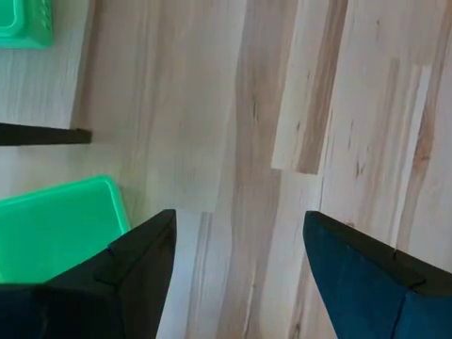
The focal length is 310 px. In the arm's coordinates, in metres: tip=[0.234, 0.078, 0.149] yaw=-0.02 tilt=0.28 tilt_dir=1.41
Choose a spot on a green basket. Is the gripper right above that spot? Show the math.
Green basket: pixel (14, 240)
Going straight down, the gripper lands at: (223, 181)
Offset right in the image ≈ -0.185 m
Offset up in the image ≈ -0.052 m
Image right, in the arm's axes = (cos(yaw), sin(yaw)) = (cos(-0.02), sin(-0.02)) = (1.000, -0.020)
Image up, in the arm's axes = (-sin(yaw), cos(yaw)) = (0.020, 1.000)
Move = offset right × image right + offset up × image up = -0.185 × (1.000, -0.020) + (-0.052) × (0.020, 1.000) = (-0.186, -0.048) m
Target = tip + move = (0.234, 0.078) + (-0.186, -0.048) = (0.048, 0.030) m
Length of the move = √((-0.186)² + (-0.048)²) = 0.192 m
Lined up (within 0.02 m)? 0.192 ≥ 0.02, so no
